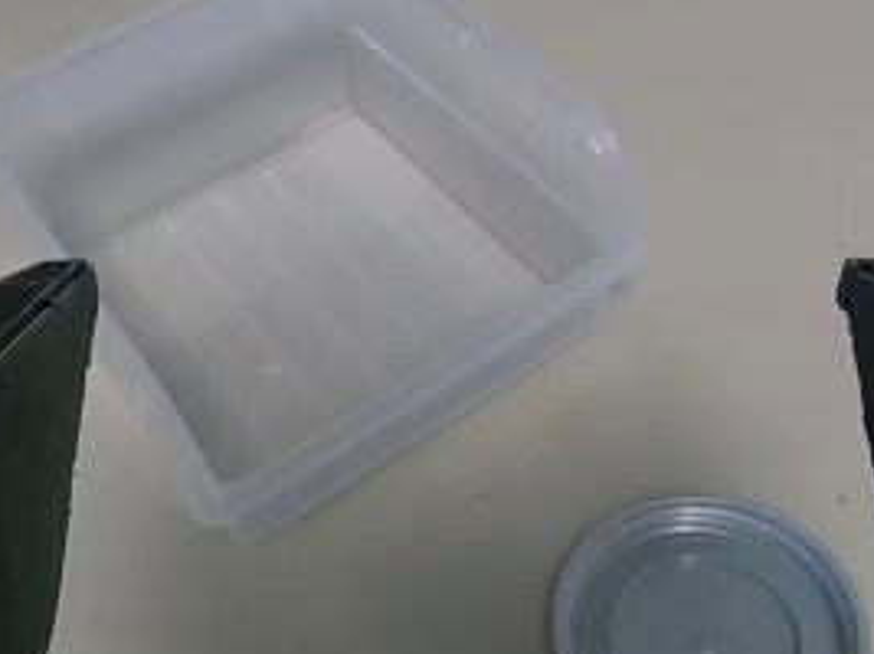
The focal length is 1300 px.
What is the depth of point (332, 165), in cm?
30.4
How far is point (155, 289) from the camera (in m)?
0.283
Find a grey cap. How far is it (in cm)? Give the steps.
Pixel: (708, 626)
Edges: (554, 644), (865, 644)
Size in the image = 865 - 554 = 311 px
True size ~ 5.0 cm
Depth = focal length * true size / size in the image = 1300 * 5.0 / 311 = 20.9 cm
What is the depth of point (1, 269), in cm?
29.8
